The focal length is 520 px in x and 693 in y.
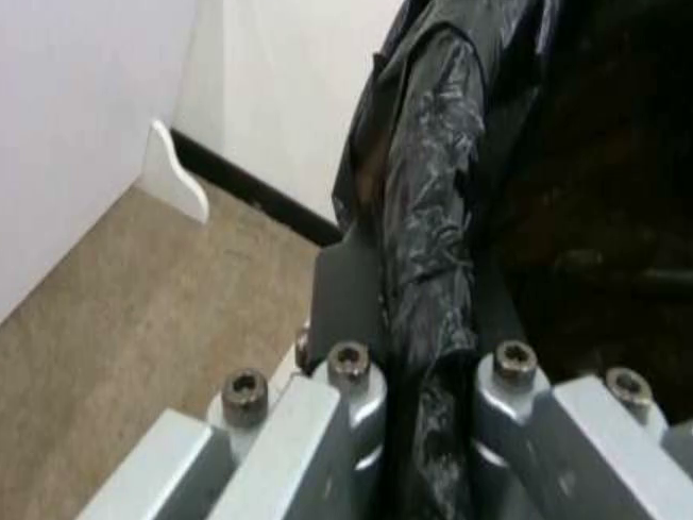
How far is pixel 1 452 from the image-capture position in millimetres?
576

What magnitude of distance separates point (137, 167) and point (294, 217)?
12.04 inches

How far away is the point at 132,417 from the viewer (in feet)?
2.19

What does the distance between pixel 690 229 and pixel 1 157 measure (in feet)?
1.96

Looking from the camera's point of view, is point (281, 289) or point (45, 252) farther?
point (281, 289)

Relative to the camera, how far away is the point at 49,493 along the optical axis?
1.878 feet

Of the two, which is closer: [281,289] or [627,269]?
[627,269]

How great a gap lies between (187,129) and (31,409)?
0.52 m

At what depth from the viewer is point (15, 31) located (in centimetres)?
48.0

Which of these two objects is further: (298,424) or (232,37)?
(232,37)

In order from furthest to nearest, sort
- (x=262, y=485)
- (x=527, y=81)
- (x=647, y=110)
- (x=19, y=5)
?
1. (x=19, y=5)
2. (x=647, y=110)
3. (x=527, y=81)
4. (x=262, y=485)

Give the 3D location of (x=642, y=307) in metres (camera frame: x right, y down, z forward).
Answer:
(0.110, 0.013, 0.190)

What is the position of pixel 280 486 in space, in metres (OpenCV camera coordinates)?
(-0.009, 0.023, 0.071)

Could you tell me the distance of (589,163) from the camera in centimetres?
17.8

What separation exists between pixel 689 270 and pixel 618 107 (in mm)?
58

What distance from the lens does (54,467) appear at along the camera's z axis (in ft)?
1.94

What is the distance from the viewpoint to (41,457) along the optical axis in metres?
0.59

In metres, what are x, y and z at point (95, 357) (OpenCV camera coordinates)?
(-0.337, 0.098, 0.696)

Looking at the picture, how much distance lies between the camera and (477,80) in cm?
11.1

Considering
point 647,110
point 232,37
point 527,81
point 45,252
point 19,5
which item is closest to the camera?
point 527,81

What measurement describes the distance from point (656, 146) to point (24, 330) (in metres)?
0.73

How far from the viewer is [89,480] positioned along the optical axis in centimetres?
59.9
